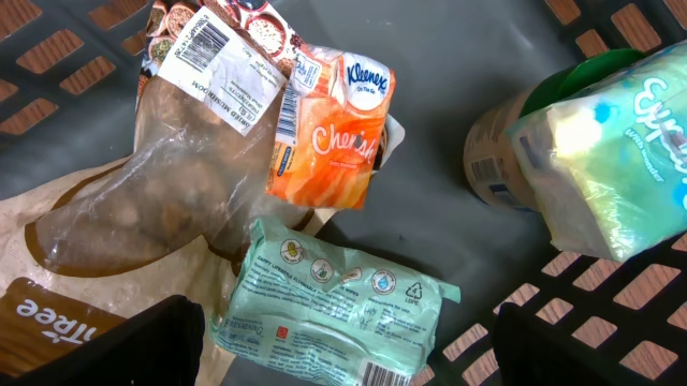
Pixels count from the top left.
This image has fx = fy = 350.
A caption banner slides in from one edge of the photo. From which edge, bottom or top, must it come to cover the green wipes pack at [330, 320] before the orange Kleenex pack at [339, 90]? Bottom.
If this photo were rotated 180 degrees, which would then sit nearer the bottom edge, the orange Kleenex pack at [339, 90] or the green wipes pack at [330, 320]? The orange Kleenex pack.
